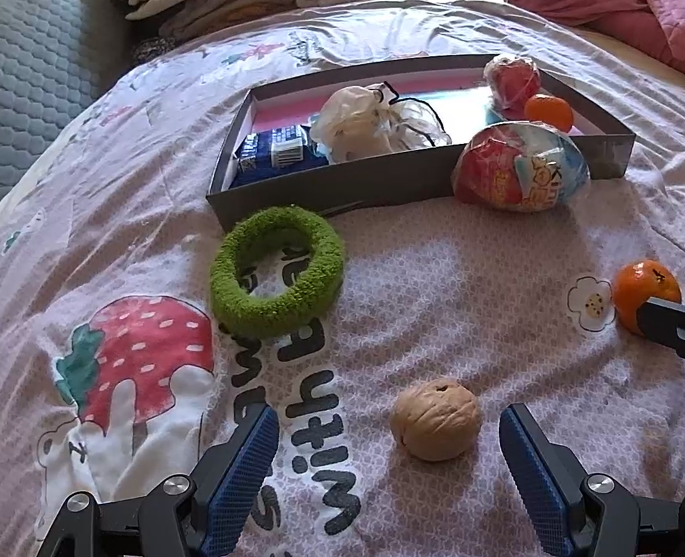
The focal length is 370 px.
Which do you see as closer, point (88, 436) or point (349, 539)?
point (349, 539)

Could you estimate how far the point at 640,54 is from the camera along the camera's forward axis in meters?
0.495

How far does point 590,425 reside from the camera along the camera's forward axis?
11.7 centimetres

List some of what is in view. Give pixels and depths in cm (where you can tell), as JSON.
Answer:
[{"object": "green fuzzy ring", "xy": [277, 279]}, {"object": "grey box", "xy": [339, 181], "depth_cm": 21.2}, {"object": "large wrapped toy egg", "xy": [519, 166], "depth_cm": 16.5}, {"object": "walnut", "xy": [435, 421], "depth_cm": 11.4}, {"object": "blue carton", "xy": [271, 149], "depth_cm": 24.3}]

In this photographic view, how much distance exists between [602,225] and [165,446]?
260 mm

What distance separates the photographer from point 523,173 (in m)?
0.165

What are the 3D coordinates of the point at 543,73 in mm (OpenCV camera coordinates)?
(195, -218, 301)

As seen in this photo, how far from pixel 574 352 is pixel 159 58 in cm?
111.9

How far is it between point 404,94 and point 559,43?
395 mm

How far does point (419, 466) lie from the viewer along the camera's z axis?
0.120m

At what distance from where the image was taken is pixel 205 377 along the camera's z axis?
6.33 inches

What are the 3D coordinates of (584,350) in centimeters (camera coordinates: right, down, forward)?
(10.8, 3.1, 14.0)

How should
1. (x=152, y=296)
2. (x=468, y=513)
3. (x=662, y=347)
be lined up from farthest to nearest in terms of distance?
(x=152, y=296)
(x=662, y=347)
(x=468, y=513)

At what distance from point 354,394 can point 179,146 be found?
326 mm

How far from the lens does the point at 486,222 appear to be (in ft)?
0.643

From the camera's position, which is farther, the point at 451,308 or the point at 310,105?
the point at 310,105

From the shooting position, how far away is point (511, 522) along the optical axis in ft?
0.319

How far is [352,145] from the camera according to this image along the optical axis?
22.9 cm
